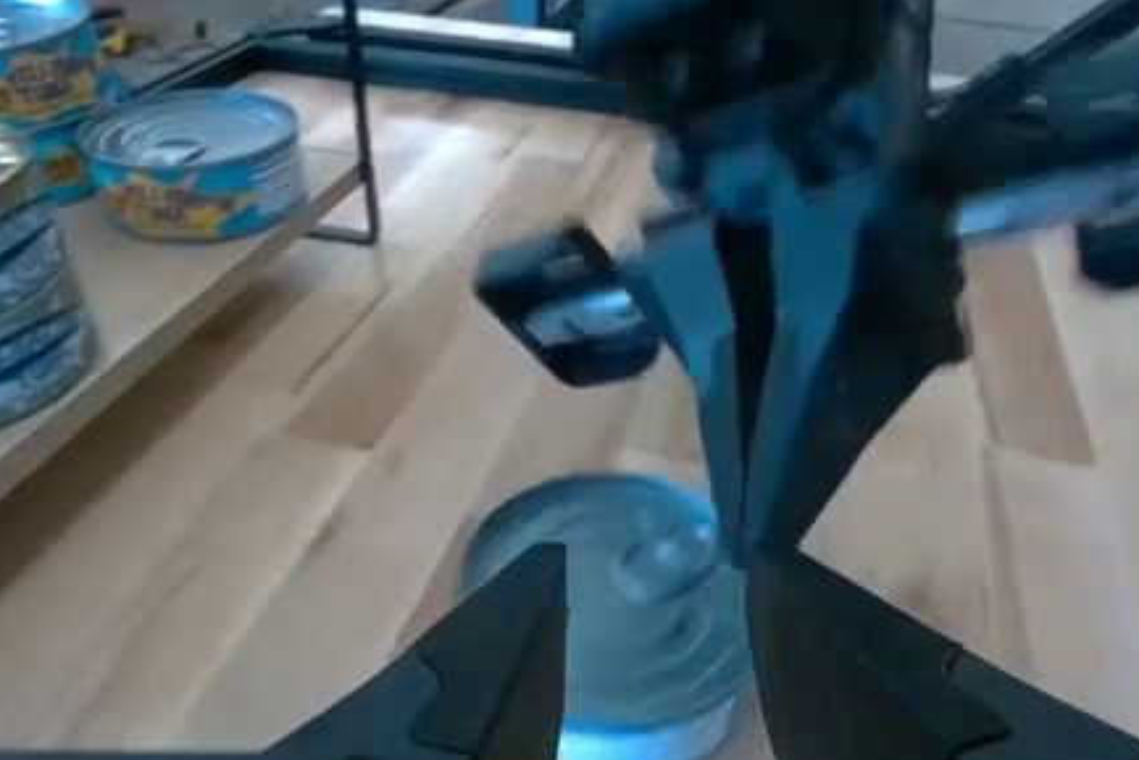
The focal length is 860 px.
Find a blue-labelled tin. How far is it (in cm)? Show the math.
Location: (195, 156)
Edges: (96, 177), (298, 155)
Apparent span = √((298 − 96)² + (177 − 155)²) = 203 px
Real span ≈ 7.6 cm
Depth = focal length × real span ÷ apparent span = 860 × 7.6 ÷ 203 = 32.2 cm
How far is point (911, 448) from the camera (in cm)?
32.9
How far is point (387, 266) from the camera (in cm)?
42.3
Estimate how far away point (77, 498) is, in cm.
29.2
